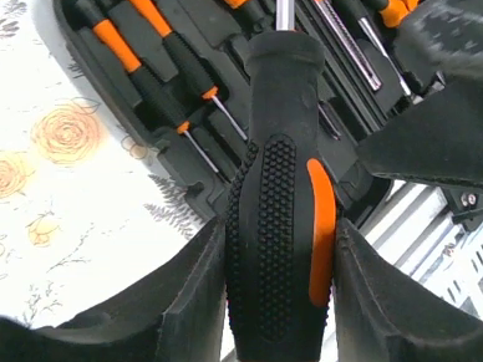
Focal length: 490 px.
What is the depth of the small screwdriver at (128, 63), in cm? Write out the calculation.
Real size ≈ 12.9 cm
Edges: (77, 0), (218, 172)
Size in the image = √((218 − 77)² + (172 − 0)²) = 222 px
Distance from the camera = focal length × real size ÷ size in the image = 490 × 12.9 ÷ 222 = 28.5 cm
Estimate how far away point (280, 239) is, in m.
0.12
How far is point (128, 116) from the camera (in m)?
0.28
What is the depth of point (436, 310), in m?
0.08
